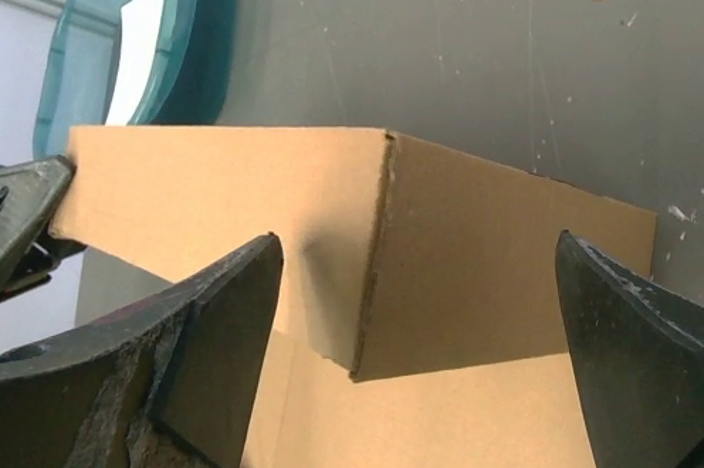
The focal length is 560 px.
How far into the scene is the brown corrugated cardboard paper box at pixel [419, 243], counting from the camera? Roughly is fine. Answer: roughly 15 cm
